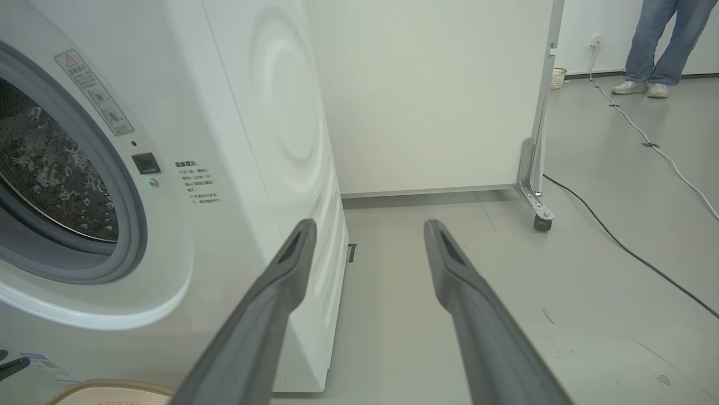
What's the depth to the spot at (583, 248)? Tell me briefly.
About 29.6 inches.
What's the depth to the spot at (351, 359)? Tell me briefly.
About 23.1 inches.
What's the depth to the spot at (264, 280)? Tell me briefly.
About 3.3 inches.
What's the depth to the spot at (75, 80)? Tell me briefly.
About 9.6 inches.
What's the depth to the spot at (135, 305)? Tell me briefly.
About 16.4 inches.
